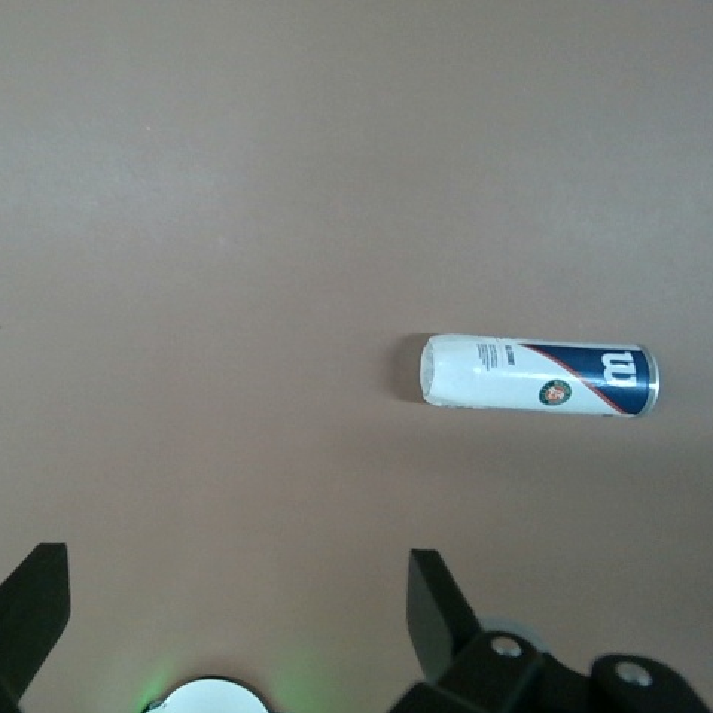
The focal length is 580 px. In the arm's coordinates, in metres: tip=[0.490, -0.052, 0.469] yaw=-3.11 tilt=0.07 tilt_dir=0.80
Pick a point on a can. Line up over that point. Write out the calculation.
Can: at (468, 371)
Where the gripper would land: (287, 362)
Gap right in the picture ≈ 0.176 m
Gap up in the picture ≈ -0.002 m
Picture right, in the arm's axes = (cos(yaw), sin(yaw)) = (cos(-3.11), sin(-3.11)) = (-1.000, -0.032)
Picture up, in the arm's axes = (-sin(yaw), cos(yaw)) = (0.032, -1.000)
Move = gap right · picture right + gap up · picture up = 0.176 · (-1.000, -0.032) + (-0.002) · (0.032, -1.000) = (-0.176, -0.004) m
Target = tip + move = (0.490, -0.052) + (-0.176, -0.004) = (0.314, -0.056) m
Distance to move = √((-0.176)² + (-0.004)²) = 0.176 m
Already lined up (within 0.02 m)? 0.176 ≥ 0.02, so no
